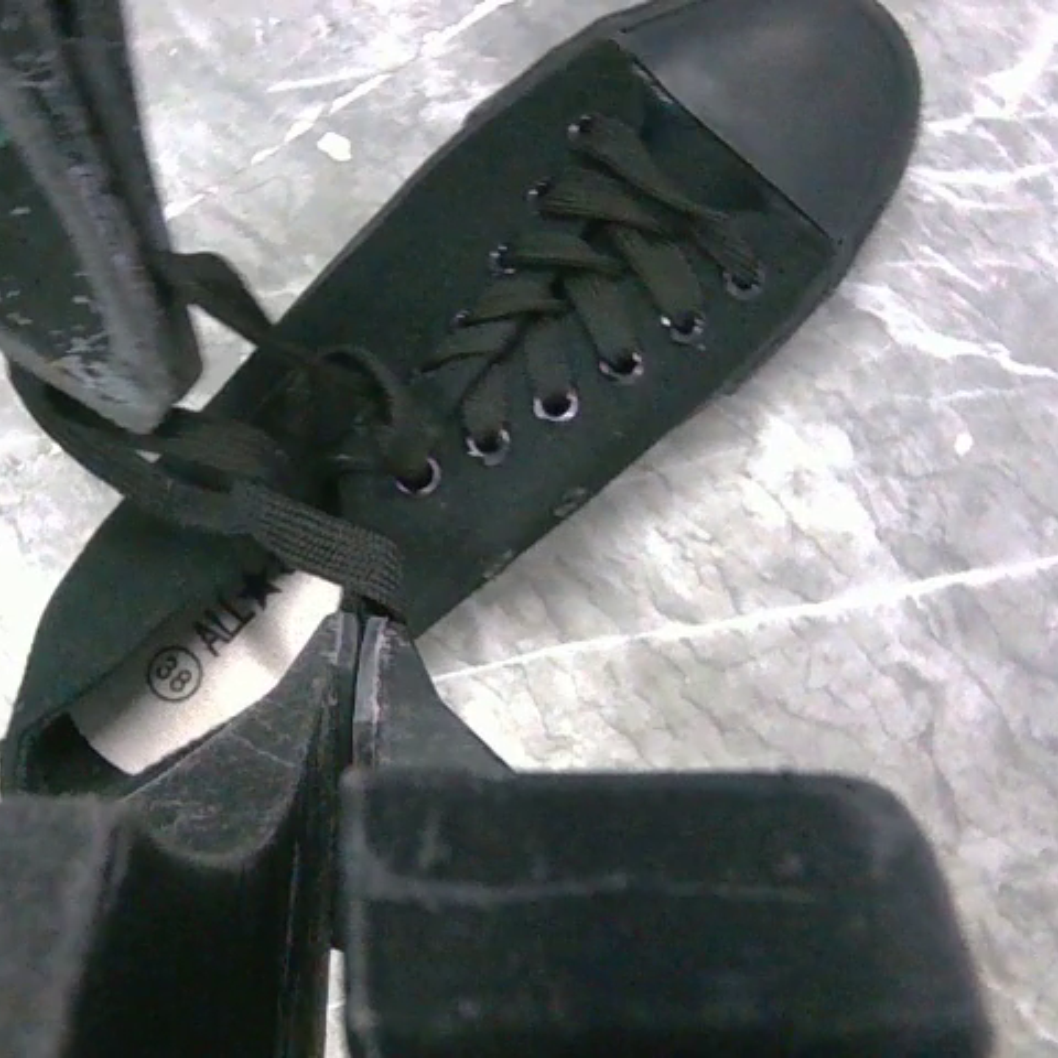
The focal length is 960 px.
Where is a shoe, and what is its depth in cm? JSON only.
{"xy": [605, 252], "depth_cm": 20.3}
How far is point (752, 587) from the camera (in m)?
0.242
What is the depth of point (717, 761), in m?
0.241
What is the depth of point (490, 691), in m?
0.242
